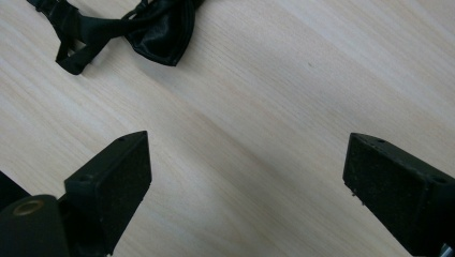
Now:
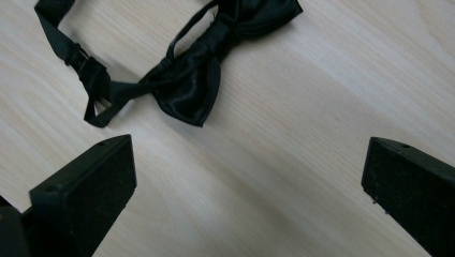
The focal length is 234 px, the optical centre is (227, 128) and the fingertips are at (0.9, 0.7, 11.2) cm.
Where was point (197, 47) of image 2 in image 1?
out of view
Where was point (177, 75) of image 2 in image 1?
[150, 14]
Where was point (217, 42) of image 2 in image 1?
out of view
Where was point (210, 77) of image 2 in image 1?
[184, 19]
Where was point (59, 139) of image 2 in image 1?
[32, 89]
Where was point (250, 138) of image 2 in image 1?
[225, 84]
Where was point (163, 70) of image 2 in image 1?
[137, 12]
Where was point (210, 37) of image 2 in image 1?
out of view
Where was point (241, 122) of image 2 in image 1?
[217, 68]
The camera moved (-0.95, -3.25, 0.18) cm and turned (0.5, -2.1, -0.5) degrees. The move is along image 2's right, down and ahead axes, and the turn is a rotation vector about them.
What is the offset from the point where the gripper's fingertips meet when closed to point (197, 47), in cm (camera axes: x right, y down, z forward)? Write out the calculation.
In image 1: out of view, so can't triangulate
Estimated depth ≈ 13.3 cm
Right of the camera = (x − centre x) × depth ÷ focal length = (197 − 227) × 13.3 ÷ 234 = -1.7 cm
Down from the camera = (y − centre y) × depth ÷ focal length = (47 − 128) × 13.3 ÷ 234 = -4.6 cm
Offset = (right, down, depth) − fingertips = (-1.7, -4.6, 13.3) − (0.9, 0.7, 11.2) = (-2.6, -5.3, 2.1) cm
Between the fingers? no
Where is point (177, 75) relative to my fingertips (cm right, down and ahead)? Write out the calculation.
In image 1: (150, 14)
Lens distortion: small
Corrected for the turn = (150, 14) rotated by (-0.5, 2.1, 0.5) degrees = (161, 17)
Disparity in y = 17 − 75 = -58 px
Pixels from centre = 17 − 128 = -111 px
Depth = (focal length × move down − pixels from centre × move ahead) ÷ disparity = (234 × (-3.25) − (-111) × 0.18) ÷ (-58) = (-760.5 − (-19.98)) ÷ (-58) = -740.52 ÷ (-58) = 12.8 cm
Right of the camera = (x − centre x) × depth ÷ focal length = (177 − 227) × 12.8 ÷ 234 = -2.7 cm
Down from the camera = (y − centre y) × depth ÷ focal length = (75 − 128) × 12.8 ÷ 234 = -2.9 cm
Offset = (right, down, depth) − fingertips = (-2.7, -2.9, 12.8) − (0.9, 0.7, 11.2) = (-3.6, -3.6, 1.6) cm
Between the fingers? no
